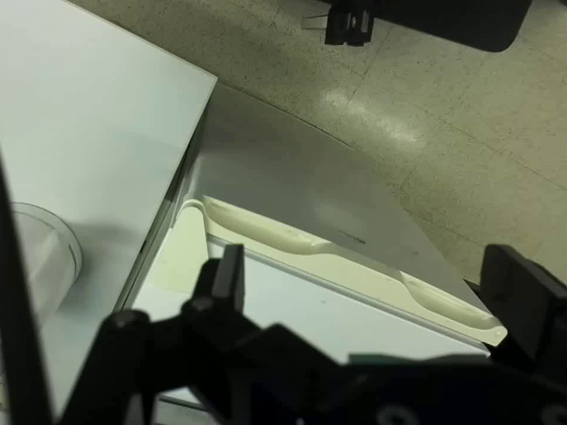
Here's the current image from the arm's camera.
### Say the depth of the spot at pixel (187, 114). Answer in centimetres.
60.9 centimetres

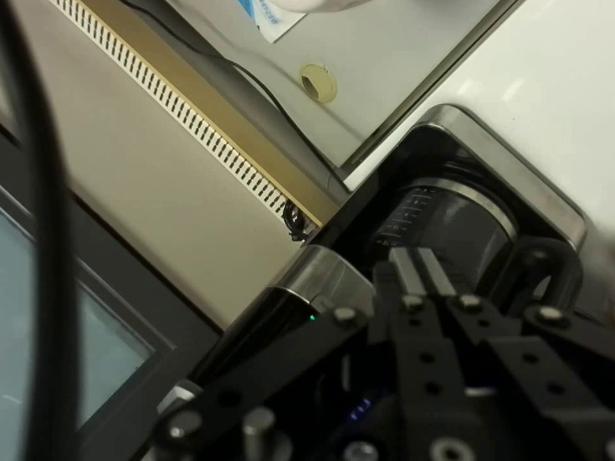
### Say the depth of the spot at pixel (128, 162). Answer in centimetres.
72.6 centimetres

